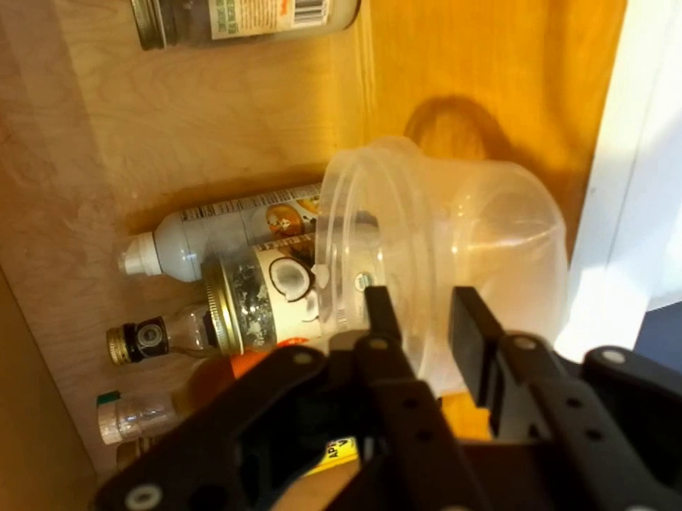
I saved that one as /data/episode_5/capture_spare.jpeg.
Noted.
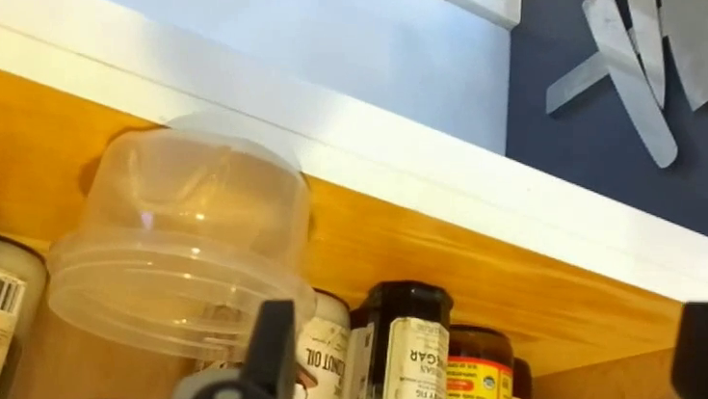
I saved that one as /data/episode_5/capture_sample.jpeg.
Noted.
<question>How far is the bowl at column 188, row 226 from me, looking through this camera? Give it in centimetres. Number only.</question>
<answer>28.1</answer>
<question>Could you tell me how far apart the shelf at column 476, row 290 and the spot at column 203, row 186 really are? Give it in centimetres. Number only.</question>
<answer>21.2</answer>
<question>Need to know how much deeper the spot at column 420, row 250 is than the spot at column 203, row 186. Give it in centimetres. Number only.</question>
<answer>10.1</answer>
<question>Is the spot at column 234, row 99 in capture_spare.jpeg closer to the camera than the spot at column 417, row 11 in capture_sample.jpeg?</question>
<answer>yes</answer>
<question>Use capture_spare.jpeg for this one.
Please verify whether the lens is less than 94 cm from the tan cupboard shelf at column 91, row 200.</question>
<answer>yes</answer>
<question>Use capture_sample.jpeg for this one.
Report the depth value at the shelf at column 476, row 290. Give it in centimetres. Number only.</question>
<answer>43.8</answer>
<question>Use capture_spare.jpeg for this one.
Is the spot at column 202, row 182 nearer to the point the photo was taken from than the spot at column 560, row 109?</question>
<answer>no</answer>
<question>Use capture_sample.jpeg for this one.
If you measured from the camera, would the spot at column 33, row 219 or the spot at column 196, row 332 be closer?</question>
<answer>spot at column 196, row 332</answer>
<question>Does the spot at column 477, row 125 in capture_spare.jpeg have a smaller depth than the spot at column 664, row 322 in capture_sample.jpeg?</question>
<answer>yes</answer>
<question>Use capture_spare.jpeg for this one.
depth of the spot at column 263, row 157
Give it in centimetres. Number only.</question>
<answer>43.3</answer>
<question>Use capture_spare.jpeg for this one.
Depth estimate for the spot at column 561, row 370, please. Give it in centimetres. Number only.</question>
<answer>11.3</answer>
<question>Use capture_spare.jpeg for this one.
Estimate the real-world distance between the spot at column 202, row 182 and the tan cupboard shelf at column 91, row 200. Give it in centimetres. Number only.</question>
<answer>8.6</answer>
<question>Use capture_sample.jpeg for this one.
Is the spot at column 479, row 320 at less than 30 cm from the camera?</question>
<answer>no</answer>
